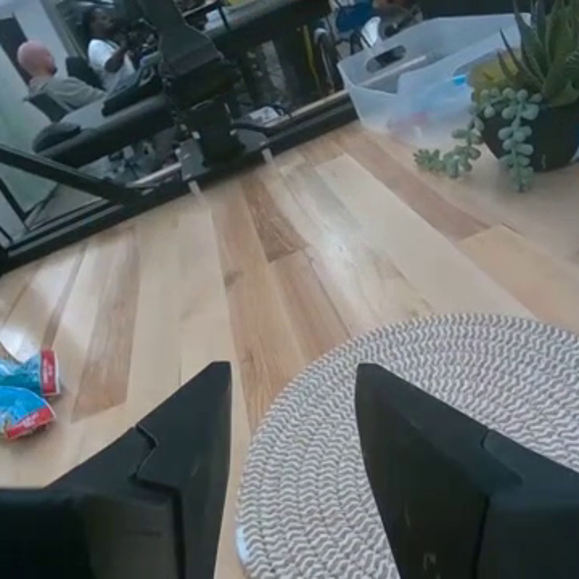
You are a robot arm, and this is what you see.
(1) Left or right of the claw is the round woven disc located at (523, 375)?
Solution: right
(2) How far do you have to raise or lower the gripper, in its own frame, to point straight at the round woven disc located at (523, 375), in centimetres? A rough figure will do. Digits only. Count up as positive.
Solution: -7
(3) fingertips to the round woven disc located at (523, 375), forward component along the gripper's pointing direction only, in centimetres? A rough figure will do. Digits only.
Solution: 13
